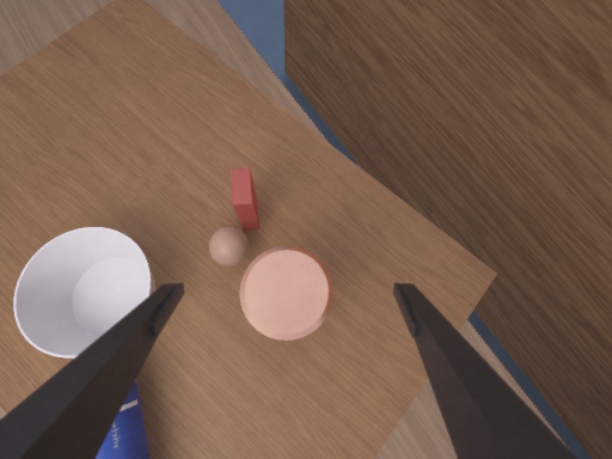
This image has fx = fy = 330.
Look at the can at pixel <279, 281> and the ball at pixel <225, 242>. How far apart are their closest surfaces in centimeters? 3.0
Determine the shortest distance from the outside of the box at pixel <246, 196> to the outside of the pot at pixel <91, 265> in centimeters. 8.8
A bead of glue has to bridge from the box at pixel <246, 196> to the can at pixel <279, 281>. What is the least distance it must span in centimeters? 5.4
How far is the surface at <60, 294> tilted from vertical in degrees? 16
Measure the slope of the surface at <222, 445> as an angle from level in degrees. 0
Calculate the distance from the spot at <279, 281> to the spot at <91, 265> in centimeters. 22.7
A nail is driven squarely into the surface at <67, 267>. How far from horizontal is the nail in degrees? 16
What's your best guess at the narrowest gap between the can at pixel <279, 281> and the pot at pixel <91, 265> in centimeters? 8.5
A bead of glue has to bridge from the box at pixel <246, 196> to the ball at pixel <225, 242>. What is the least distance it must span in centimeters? 0.5
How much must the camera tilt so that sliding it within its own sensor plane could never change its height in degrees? 18
